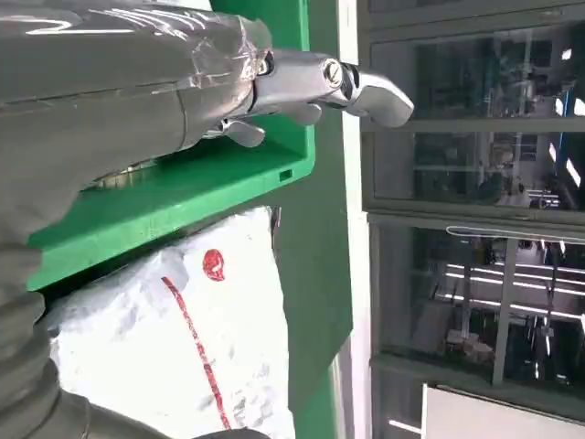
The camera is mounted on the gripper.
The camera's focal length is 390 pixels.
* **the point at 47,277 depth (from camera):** 17.8 centimetres
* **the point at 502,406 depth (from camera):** 262.5 centimetres
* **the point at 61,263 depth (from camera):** 18.3 centimetres
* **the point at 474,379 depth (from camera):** 278.9 centimetres
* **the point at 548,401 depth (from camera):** 249.7 centimetres
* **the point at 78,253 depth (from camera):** 18.9 centimetres
